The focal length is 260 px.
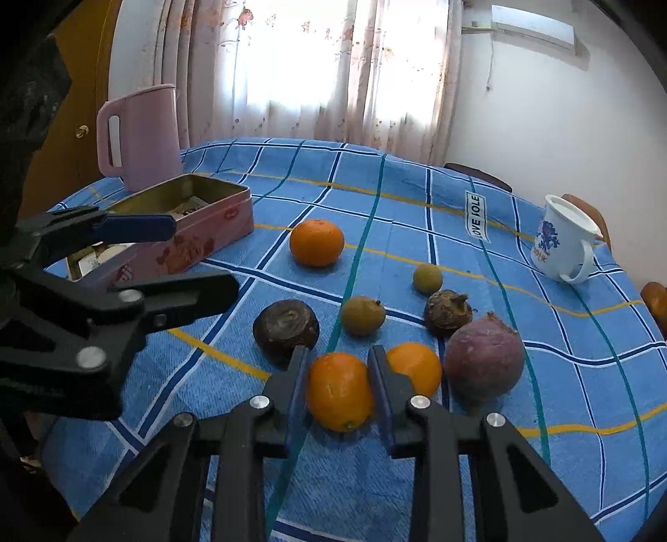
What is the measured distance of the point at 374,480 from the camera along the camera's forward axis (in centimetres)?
9.4

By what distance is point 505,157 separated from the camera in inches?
67.76

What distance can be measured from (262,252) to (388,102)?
5.758 feet

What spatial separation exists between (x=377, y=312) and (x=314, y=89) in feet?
4.608

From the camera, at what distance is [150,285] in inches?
2.71

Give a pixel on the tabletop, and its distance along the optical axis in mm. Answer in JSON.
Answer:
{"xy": [417, 209], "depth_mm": 346}

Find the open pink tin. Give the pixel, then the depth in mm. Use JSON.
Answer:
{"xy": [200, 227], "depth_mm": 201}

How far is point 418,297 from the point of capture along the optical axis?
204 millimetres

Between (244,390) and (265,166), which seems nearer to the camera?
(244,390)

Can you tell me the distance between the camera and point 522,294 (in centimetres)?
21.9

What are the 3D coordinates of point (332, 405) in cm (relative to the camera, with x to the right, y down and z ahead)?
(-0.2, 5.1, 10.2)

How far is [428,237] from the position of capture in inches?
11.22

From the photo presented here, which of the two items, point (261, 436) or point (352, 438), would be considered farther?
point (352, 438)

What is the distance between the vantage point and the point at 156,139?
1.114 ft

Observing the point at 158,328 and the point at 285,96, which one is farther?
the point at 285,96

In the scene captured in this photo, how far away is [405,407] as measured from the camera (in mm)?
74

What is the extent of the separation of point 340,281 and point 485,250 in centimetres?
20.6

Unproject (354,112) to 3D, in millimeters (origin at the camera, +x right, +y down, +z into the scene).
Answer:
(106, -1026, 1254)

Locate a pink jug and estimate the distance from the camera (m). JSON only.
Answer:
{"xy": [142, 134], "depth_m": 0.313}

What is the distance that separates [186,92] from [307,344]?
3.759 ft
